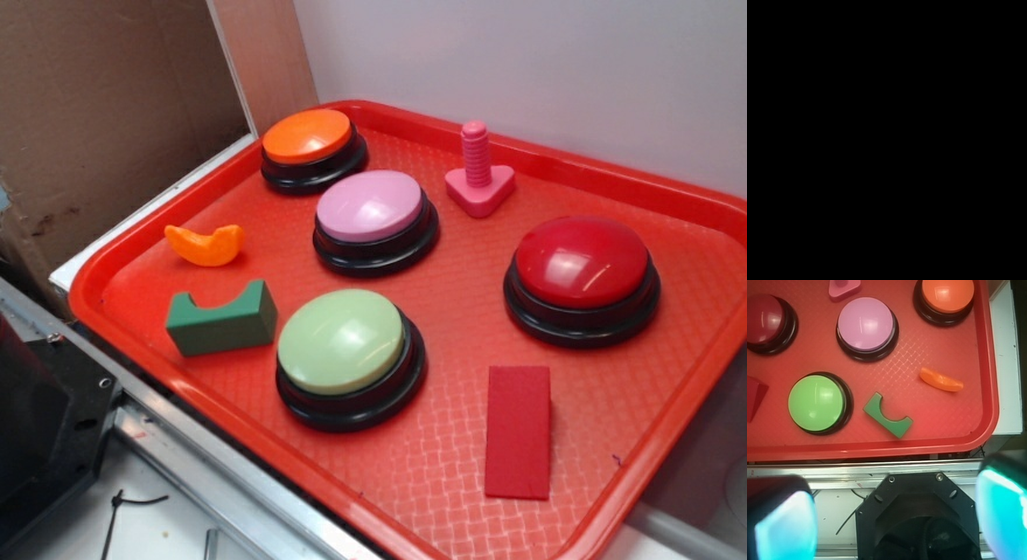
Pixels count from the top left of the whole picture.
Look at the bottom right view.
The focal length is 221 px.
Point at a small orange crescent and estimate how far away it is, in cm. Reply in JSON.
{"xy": [941, 380], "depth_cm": 29.0}
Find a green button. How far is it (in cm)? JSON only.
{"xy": [816, 403], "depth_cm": 27.6}
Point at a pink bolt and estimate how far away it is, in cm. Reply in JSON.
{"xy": [840, 280], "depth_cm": 30.0}
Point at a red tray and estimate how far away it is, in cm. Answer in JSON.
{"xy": [856, 450], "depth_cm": 29.5}
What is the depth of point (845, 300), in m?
0.323
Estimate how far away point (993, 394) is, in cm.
30.0
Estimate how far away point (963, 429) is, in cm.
31.2
